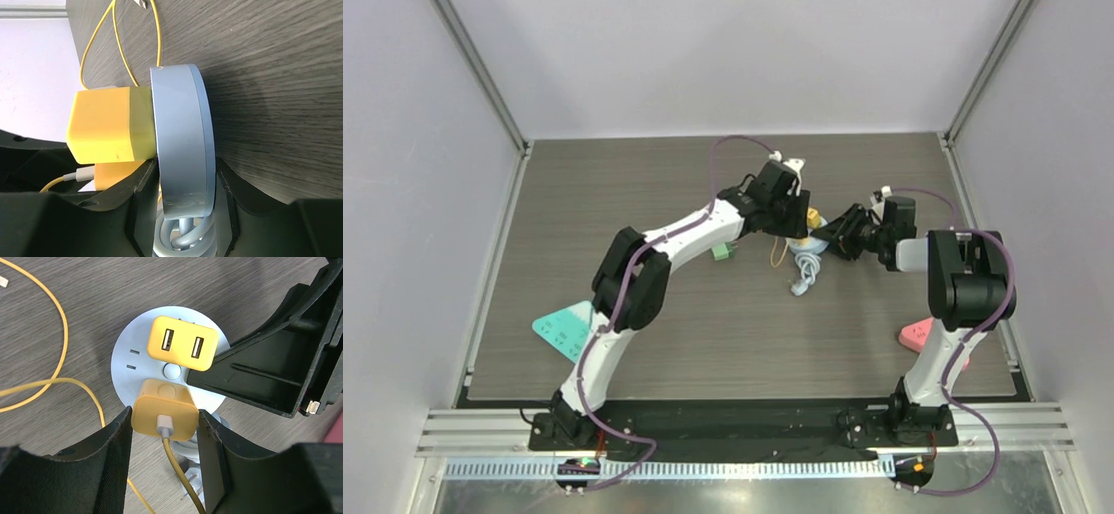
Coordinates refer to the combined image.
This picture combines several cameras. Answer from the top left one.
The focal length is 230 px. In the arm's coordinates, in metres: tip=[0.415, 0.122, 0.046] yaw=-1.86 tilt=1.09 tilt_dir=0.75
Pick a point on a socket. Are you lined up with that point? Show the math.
Socket: at (178, 120)
Going straight down, the gripper lands at: (226, 147)
Gap right in the image ≈ 0.018 m, after correcting for the viewing angle (in raw pixels, the point is left of the landing spot)
Gap up in the image ≈ 0.037 m
Image right, in the arm's axes = (cos(yaw), sin(yaw)) = (cos(-1.86), sin(-1.86)) = (-0.285, -0.958)
Image up, in the arm's axes = (-sin(yaw), cos(yaw)) = (0.958, -0.285)
Move = gap right × image right + gap up × image up = 0.018 × (-0.285, -0.958) + 0.037 × (0.958, -0.285) = (0.030, -0.028) m
New position = tip + move = (0.415, 0.122) + (0.030, -0.028) = (0.445, 0.094) m
Distance to move = √(0.030² + (-0.028)²) = 0.041 m
Lined up (within 0.02 m)? 0.041 ≥ 0.02, so no
